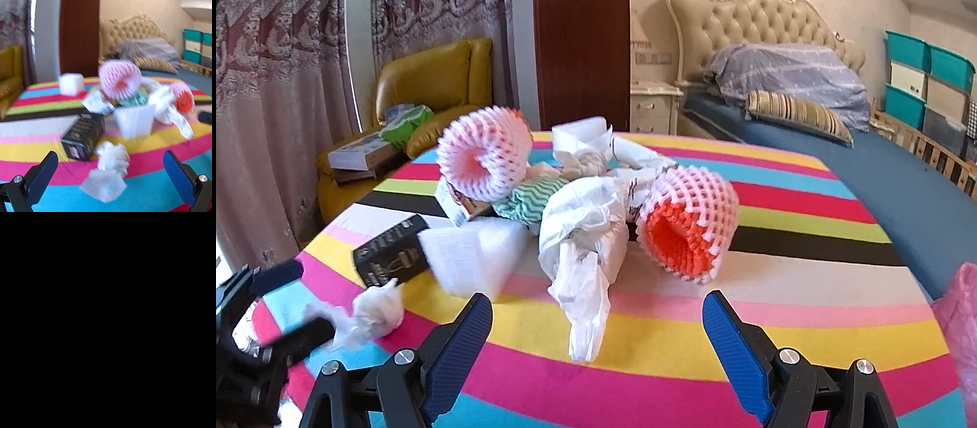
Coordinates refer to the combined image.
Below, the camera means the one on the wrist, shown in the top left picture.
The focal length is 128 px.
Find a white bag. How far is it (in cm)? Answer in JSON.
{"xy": [171, 108], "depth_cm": 25.8}
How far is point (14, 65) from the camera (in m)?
1.077
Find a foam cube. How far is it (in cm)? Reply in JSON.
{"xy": [71, 83], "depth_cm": 37.5}
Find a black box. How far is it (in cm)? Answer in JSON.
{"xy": [84, 137], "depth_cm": 18.9}
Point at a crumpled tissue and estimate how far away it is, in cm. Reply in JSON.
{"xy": [113, 158], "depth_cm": 16.9}
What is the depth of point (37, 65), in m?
1.247
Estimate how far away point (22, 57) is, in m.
1.215
